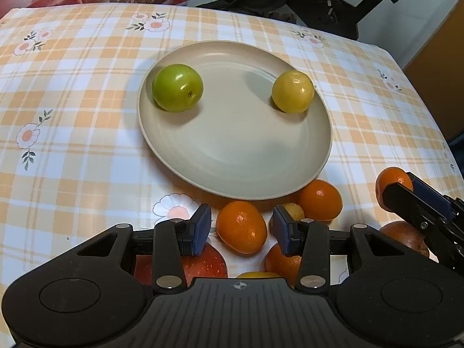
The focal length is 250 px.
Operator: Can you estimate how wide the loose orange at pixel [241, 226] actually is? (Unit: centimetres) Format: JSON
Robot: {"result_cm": 3.3}
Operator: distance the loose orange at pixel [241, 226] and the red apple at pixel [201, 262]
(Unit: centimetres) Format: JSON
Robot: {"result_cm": 4.0}
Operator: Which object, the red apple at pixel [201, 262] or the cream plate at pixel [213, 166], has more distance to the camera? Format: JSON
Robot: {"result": "cream plate"}
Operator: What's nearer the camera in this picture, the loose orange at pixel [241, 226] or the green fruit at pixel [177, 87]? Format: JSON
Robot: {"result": "loose orange"}
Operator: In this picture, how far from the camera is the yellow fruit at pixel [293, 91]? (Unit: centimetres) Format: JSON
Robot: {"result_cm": 24.3}
